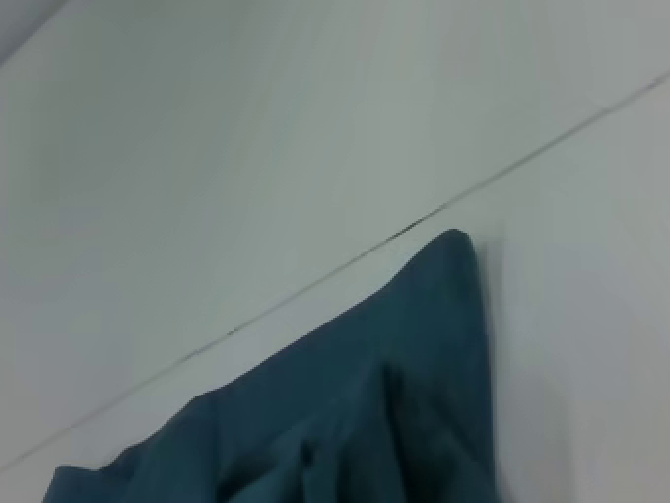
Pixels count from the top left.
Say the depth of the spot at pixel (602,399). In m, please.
Roughly 0.364 metres from the viewpoint.
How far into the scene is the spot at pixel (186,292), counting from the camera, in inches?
Somewhere near 24.0 inches.
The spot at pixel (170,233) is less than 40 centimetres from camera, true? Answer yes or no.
No
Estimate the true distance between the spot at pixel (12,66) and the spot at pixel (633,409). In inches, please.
approx 37.9 inches
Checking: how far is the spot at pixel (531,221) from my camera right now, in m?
About 0.434 metres from the camera.
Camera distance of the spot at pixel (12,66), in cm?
The camera is 119.1 centimetres from the spot at pixel (12,66).
